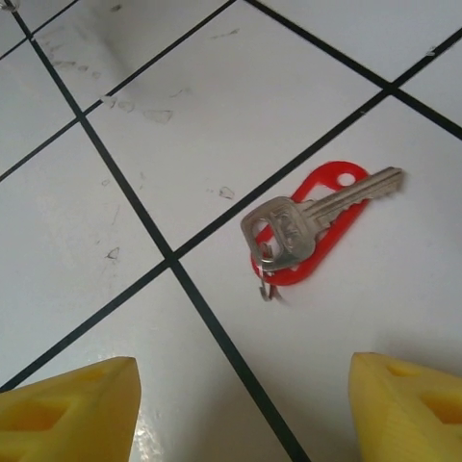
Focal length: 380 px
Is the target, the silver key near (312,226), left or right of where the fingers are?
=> Right.
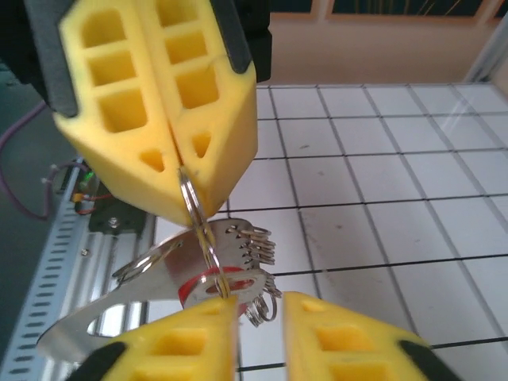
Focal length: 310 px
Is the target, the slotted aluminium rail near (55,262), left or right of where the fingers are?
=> Left.
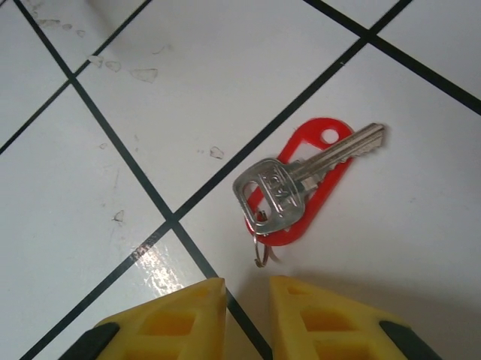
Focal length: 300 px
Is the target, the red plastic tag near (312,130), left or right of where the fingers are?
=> Right.
